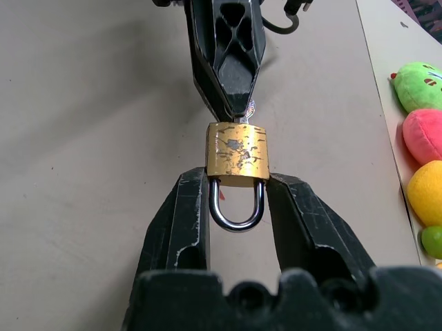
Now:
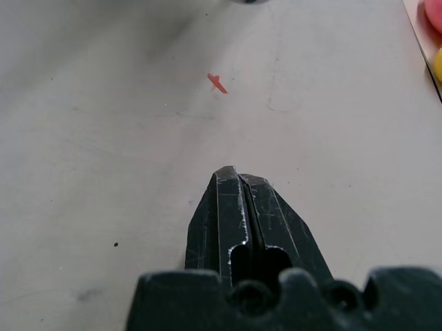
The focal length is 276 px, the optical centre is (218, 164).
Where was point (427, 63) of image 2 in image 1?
[401, 184]
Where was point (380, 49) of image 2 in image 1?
[364, 166]
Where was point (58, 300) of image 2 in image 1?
out of view
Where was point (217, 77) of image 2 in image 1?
hidden
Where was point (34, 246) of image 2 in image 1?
out of view
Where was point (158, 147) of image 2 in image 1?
hidden
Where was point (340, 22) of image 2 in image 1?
[334, 136]
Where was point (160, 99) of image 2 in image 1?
[160, 198]
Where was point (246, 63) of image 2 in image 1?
hidden
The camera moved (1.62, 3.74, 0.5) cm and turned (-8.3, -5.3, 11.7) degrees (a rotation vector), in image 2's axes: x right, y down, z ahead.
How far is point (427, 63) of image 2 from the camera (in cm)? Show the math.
Match in image 1: (401, 184)
Lens distortion: small
With the camera's turn undone = (401, 184) rotated by (8.3, 5.3, -11.7) degrees = (438, 101)
Parallax in y = 101 - 63 = 38 px
Pixels from centre = 101 - 164 = -63 px
Depth = (focal length * move down - pixels from centre * move ahead) / parallax = (276 * 3.74 - (-63) * 0.5) / 38 = (1032.24 - (-31.5)) / 38 = 1063.74 / 38 = 28.0 cm
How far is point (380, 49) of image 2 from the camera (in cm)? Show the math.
Match in image 1: (364, 166)
Lens distortion: small
With the camera's turn undone = (364, 166) rotated by (8.3, 5.3, -11.7) degrees = (394, 90)
Parallax in y = 90 - 49 = 41 px
Pixels from centre = 90 - 164 = -74 px
Depth = (focal length * move down - pixels from centre * move ahead) / parallax = (276 * 3.74 - (-74) * 0.5) / 41 = (1032.24 - (-37)) / 41 = 1069.24 / 41 = 26.1 cm
